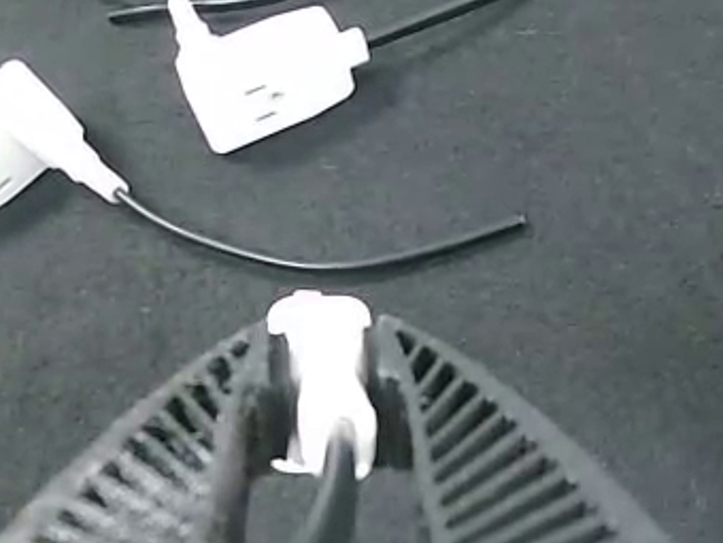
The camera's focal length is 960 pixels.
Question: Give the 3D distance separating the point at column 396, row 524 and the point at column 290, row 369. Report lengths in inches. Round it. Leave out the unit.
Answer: 4

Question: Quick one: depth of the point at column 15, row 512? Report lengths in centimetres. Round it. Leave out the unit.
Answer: 25

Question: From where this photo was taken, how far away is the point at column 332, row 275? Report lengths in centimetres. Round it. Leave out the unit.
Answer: 27

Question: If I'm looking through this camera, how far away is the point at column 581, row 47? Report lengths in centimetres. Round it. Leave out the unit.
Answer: 28

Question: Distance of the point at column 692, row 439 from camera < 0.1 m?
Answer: No

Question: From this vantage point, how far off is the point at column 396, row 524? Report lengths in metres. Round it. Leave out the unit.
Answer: 0.22

